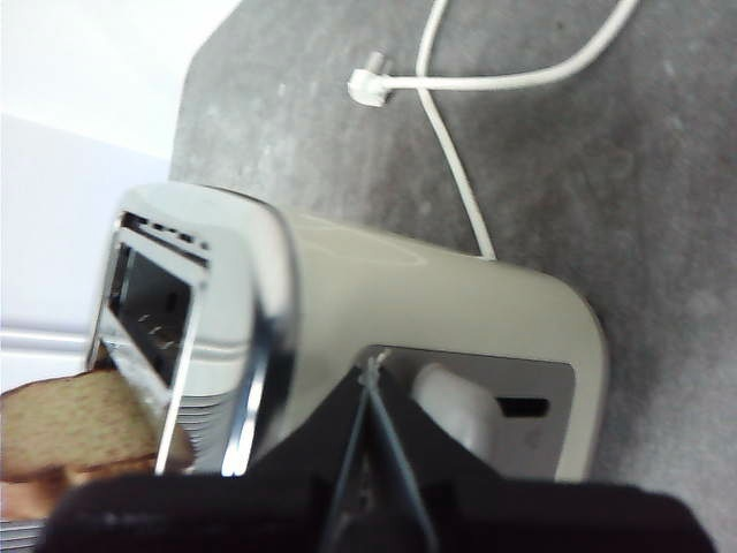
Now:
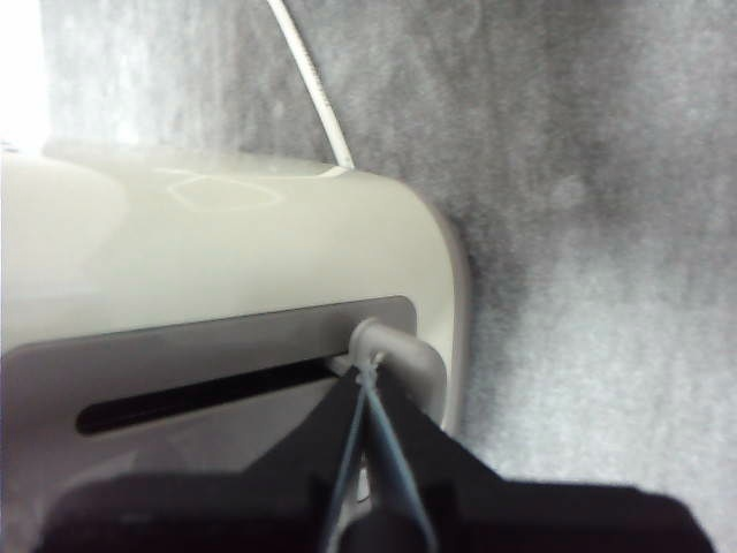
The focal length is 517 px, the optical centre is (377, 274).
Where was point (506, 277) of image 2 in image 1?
[639, 365]
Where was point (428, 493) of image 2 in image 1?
on the gripper
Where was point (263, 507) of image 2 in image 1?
on the gripper
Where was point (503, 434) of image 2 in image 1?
hidden
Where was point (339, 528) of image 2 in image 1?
on the gripper
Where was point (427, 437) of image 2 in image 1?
on the gripper
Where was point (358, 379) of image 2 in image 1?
on the gripper
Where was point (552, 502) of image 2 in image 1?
on the gripper
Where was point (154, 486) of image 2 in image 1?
on the gripper
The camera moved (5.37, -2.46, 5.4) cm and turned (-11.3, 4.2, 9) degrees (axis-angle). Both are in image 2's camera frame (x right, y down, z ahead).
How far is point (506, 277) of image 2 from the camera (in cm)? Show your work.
In image 1: (639, 365)
Lens distortion: small
With the camera's turn undone = (639, 365) rotated by (11.3, -4.2, -9) degrees = (594, 224)
Disparity in x = 594 - 506 = 88 px
Pixels from centre = 594 - 377 = 217 px
Depth = (focal length * move right - pixels from centre * move ahead) / disparity = (517 * 5.37 - 217 * 5.4) / 88 = (2776.29 - 1171.8) / 88 = 1604.49 / 88 = 18.2 cm
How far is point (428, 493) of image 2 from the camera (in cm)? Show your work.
In image 1: it moves with the camera, so can't triangulate
Depth by eye ≈ 7.0 cm
